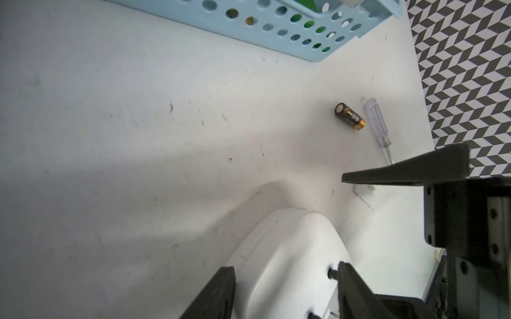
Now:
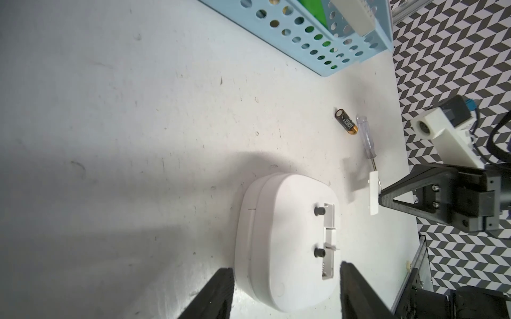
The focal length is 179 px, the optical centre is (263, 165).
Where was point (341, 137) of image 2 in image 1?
[344, 135]
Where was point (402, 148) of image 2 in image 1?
[422, 123]
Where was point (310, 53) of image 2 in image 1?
[292, 38]
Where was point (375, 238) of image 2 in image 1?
[393, 237]
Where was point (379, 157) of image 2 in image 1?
[395, 141]
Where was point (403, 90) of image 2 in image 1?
[421, 53]
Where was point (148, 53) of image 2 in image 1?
[52, 99]
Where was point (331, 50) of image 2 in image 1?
[318, 30]
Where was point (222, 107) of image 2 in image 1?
[177, 140]
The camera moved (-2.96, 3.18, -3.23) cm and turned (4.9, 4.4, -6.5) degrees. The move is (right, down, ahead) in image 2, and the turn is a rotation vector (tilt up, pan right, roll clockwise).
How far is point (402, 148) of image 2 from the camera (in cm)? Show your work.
Match in image 1: (422, 123)
Lens distortion: small
With the camera's turn undone = (422, 123) rotated by (-4.9, -4.4, 6.5) degrees = (400, 157)
Shift in y = 157 - 148 = 9 px, too small to triangulate
Depth ~ 56.5 cm
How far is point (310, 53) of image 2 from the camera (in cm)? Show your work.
Match in image 1: (292, 38)
Lens distortion: small, but non-square pixels can throw off triangulation
Depth ~ 20.5 cm
